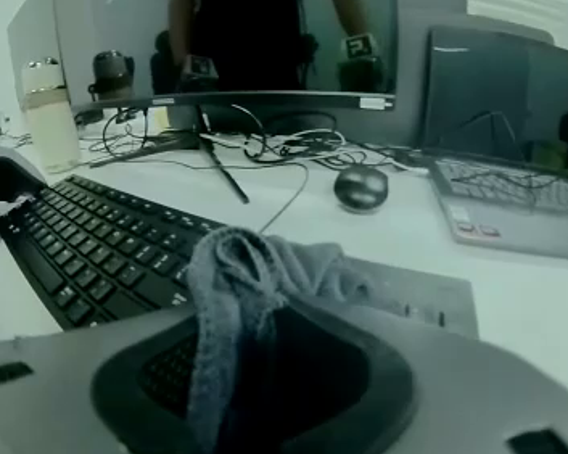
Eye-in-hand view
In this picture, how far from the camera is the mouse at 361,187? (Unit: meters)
I'd estimate 0.242 meters.
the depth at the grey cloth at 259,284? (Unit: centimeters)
The grey cloth at 259,284 sits about 10.6 centimeters away.
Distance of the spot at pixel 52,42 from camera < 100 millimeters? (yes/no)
no
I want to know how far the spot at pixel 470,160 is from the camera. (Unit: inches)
Maybe 12.8 inches.
